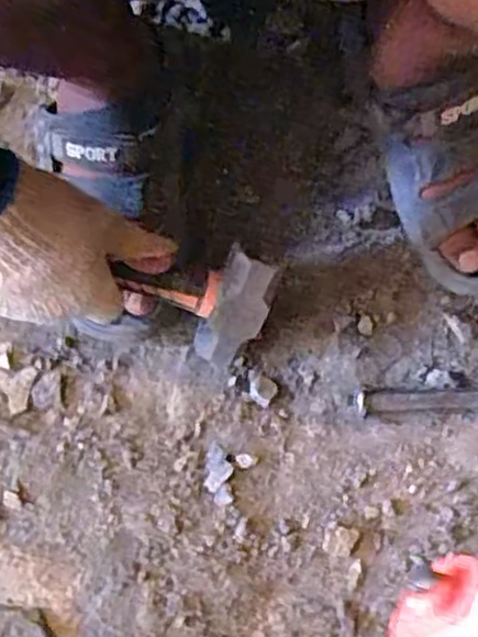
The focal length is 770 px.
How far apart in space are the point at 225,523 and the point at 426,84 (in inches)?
14.00

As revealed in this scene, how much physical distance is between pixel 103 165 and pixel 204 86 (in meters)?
0.145

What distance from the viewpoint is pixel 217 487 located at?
58.2 centimetres

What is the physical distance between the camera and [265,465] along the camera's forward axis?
59.0 cm

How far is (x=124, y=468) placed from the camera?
0.591m

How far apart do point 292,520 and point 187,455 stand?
3.73 inches

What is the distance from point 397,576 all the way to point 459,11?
1.284ft

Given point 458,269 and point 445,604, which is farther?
point 458,269

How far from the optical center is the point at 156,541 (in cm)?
56.9

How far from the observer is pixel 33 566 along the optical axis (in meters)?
0.576

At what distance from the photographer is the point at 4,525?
1.917 feet

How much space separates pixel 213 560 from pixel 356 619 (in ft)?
0.371

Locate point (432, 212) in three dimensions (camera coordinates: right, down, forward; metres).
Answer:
(0.149, -0.081, 0.600)

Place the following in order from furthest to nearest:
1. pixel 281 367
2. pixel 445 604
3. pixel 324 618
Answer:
1. pixel 281 367
2. pixel 324 618
3. pixel 445 604

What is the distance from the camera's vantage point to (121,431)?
600 mm

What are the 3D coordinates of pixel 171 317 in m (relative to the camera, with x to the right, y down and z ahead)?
(-0.054, 0.000, 0.623)

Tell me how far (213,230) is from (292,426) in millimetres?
177

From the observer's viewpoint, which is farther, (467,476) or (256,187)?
(256,187)

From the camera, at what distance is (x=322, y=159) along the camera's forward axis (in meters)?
0.664

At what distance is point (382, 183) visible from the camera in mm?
655

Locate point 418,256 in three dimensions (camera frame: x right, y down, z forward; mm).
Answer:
(147, -50, 635)

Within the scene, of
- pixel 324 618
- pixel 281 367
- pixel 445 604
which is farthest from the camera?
pixel 281 367

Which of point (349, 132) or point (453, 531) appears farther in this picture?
point (349, 132)
